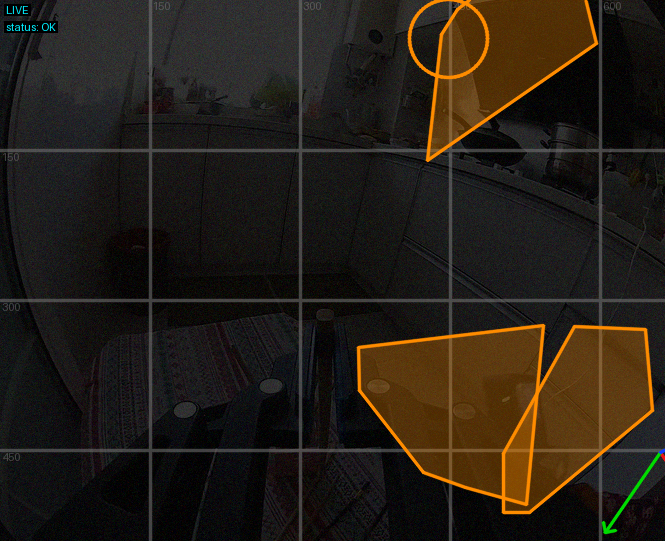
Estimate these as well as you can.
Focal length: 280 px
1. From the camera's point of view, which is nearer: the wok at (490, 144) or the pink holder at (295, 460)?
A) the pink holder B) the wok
A
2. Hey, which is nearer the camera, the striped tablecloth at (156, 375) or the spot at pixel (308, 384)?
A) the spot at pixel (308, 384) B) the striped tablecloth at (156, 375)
A
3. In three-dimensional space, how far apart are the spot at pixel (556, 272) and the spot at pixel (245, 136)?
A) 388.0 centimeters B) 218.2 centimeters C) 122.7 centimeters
C
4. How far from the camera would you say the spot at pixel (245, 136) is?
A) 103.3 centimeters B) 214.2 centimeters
A
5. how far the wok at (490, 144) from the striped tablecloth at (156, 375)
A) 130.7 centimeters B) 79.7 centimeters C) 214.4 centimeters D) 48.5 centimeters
A
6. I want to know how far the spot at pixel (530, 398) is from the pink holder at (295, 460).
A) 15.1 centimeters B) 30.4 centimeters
B
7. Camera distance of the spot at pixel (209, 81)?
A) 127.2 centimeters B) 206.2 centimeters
A
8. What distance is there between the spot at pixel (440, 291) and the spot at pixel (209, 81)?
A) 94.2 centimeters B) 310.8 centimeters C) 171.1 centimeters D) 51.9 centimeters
C
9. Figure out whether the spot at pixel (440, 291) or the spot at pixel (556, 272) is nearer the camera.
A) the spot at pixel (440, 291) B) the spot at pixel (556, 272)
B
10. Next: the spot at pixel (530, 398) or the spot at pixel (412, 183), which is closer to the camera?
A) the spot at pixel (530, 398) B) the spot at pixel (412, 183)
A
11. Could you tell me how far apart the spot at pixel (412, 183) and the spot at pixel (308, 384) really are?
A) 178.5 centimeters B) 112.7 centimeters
B
